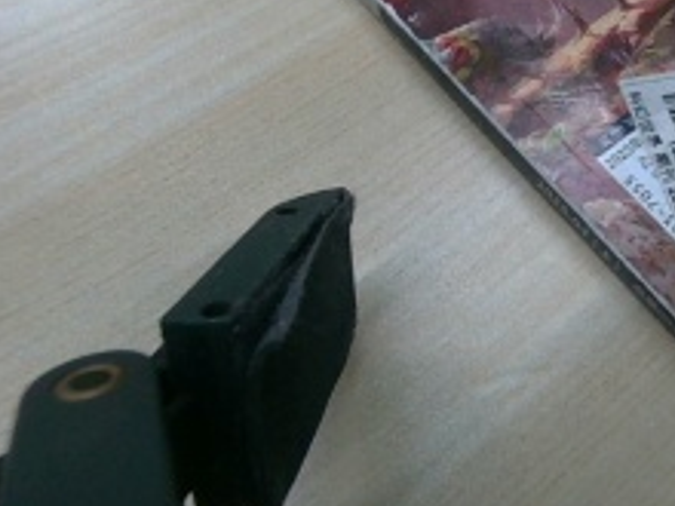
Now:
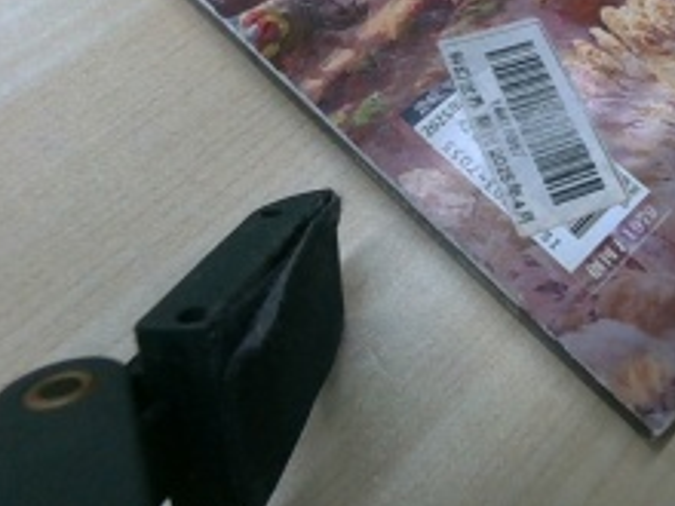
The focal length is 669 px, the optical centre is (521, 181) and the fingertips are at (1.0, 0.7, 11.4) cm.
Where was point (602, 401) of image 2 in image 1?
out of view
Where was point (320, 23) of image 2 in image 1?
[509, 52]
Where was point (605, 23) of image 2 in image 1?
out of view
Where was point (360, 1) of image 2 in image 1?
[546, 35]
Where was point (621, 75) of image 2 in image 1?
out of view
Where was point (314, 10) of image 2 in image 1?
[503, 40]
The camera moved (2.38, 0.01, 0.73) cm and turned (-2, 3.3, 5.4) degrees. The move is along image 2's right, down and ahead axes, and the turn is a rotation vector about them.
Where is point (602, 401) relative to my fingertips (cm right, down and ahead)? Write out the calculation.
Same point in image 1: out of view, so can't triangulate
Depth ≈ 10.1 cm
Right of the camera = (x − centre x) × depth / focal length = (602 − 521) × 10.1 / 669 = 1.2 cm
Down from the camera = (y − centre y) × depth / focal length = (401 − 181) × 10.1 / 669 = 3.3 cm
Offset = (right, down, depth) − fingertips = (1.2, 3.3, 10.1) − (1.0, 0.7, 11.4) = (0.2, 2.6, -1.3) cm
If I closed now, would that point be between the fingertips? no
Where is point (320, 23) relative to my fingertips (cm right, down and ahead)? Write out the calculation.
Same point in image 1: (509, 52)
Lens distortion: small
Without the rotation = (509, 52) rotated by (2, -3.3, -5.4) degrees = (457, 31)
Parallax in x = 457 − 320 = 137 px
Pixels from centre = 457 − 521 = -64 px
Depth = (focal length × move right − pixels from centre × move ahead) / parallax = (669 × 2.38 − (-64) × 0.73) / 137 = (1592.22 − (-46.72)) / 137 = 1638.94 / 137 = 12.0 cm
Right of the camera = (x − centre x) × depth / focal length = (320 − 521) × 12.0 / 669 = -3.6 cm
Down from the camera = (y − centre y) × depth / focal length = (23 − 181) × 12.0 / 669 = -2.8 cm
Offset = (right, down, depth) − fingertips = (-3.6, -2.8, 12.0) − (1.0, 0.7, 11.4) = (-4.6, -3.5, 0.6) cm
If I closed now, would that point be between the fingertips? no
